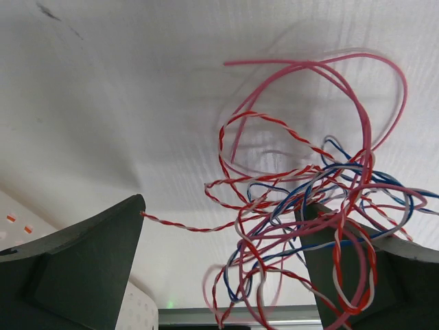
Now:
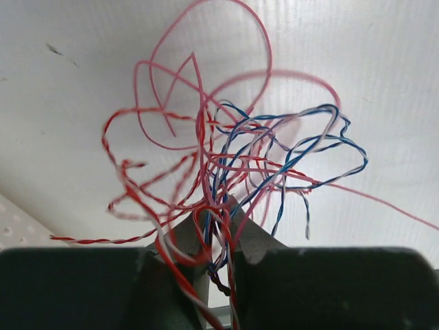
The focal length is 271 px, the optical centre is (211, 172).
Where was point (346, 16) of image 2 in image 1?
out of view
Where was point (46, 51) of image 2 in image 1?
[38, 14]
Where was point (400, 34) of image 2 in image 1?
out of view
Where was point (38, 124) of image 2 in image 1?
[32, 110]
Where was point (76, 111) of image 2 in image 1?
[80, 97]
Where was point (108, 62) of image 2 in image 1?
[124, 36]
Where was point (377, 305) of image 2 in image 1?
on the gripper
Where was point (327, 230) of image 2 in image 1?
hidden
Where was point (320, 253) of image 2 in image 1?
on the gripper
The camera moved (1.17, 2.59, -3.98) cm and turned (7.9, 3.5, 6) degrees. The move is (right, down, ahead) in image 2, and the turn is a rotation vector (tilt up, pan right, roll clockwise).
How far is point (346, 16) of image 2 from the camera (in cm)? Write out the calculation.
In image 1: out of view, so can't triangulate
Depth by eye ≈ 13.5 cm
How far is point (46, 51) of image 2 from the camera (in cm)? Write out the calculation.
In image 1: (38, 14)
Lens distortion: small
With the camera's turn undone = (38, 14) rotated by (-7.9, -3.5, -6) degrees = (12, 74)
Parallax in x = 12 - 46 = -34 px
Pixels from centre = 12 - 211 = -199 px
Depth = (focal length * move right - pixels from centre * move ahead) / parallax = (271 * 1.17 - (-199) * (-3.98)) / (-34) = (317.07 - 792.02) / (-34) = -474.95 / (-34) = 14.0 cm
